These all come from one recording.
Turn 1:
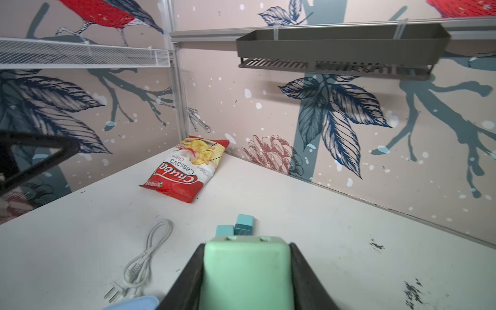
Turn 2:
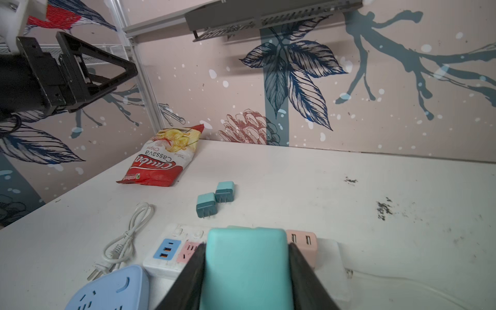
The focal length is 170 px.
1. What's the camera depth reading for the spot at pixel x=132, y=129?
30.2 in.
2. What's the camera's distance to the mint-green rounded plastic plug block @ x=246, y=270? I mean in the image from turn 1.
3.0 in.
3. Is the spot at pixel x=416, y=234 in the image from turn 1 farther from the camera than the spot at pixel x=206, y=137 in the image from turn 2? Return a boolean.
False
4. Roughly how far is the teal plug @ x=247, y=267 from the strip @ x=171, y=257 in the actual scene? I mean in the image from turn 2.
10.0 in.
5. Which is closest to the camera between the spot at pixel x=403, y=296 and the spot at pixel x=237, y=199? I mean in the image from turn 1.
The spot at pixel x=403, y=296.
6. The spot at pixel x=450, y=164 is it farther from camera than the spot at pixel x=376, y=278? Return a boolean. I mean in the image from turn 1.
True
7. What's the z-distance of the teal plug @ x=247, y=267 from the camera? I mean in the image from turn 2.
3.1 in.
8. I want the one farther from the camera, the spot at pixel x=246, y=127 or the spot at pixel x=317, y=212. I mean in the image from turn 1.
The spot at pixel x=246, y=127.
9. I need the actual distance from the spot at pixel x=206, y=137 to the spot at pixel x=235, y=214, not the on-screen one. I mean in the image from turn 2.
19.2 in.
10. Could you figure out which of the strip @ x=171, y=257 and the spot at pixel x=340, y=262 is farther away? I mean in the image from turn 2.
The strip @ x=171, y=257.
